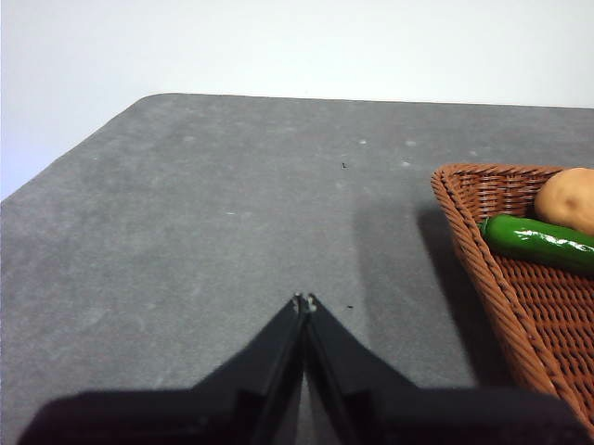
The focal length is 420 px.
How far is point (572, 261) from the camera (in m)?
0.319
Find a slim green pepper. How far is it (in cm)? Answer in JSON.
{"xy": [522, 238], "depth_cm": 32.9}
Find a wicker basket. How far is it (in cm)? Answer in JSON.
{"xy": [539, 306], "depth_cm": 30.1}
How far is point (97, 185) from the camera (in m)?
0.464
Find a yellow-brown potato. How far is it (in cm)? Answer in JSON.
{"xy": [563, 203], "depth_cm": 32.8}
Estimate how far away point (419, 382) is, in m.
0.257
